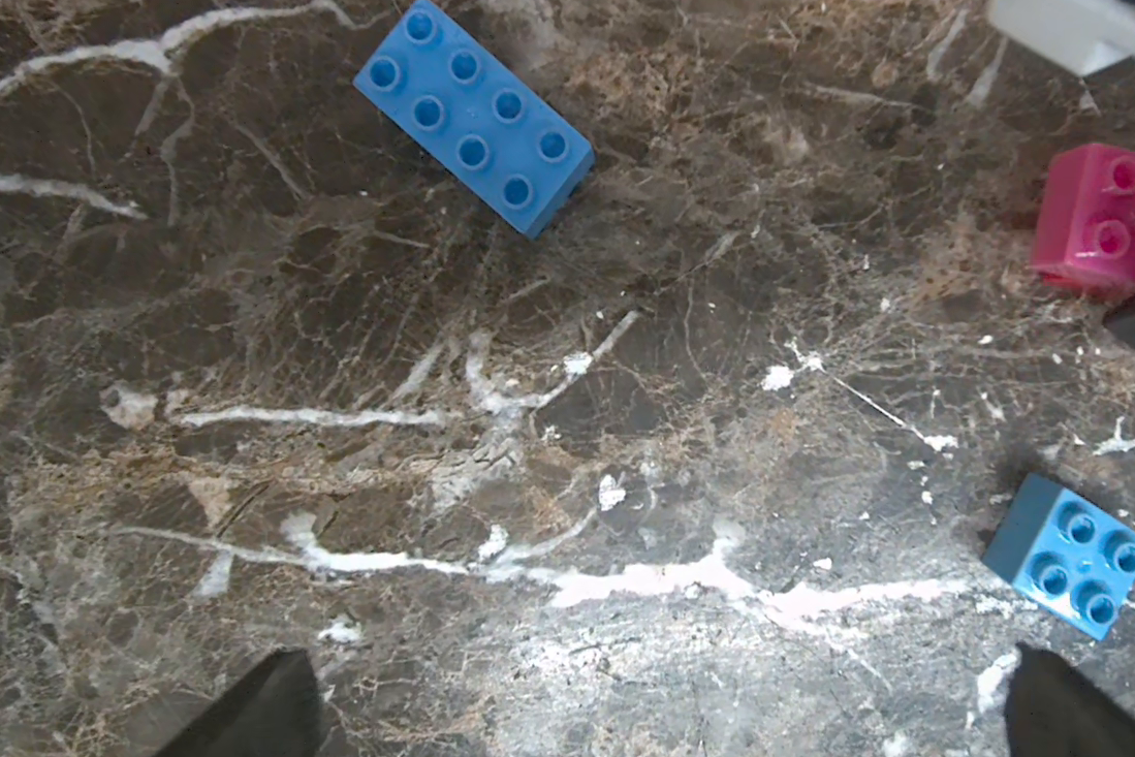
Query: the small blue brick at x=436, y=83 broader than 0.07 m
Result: no
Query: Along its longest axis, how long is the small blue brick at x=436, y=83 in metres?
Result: ~0.066 m
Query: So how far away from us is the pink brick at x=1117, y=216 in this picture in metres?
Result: ~0.187 m
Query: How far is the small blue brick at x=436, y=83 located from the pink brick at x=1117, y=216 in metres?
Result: ~0.191 m
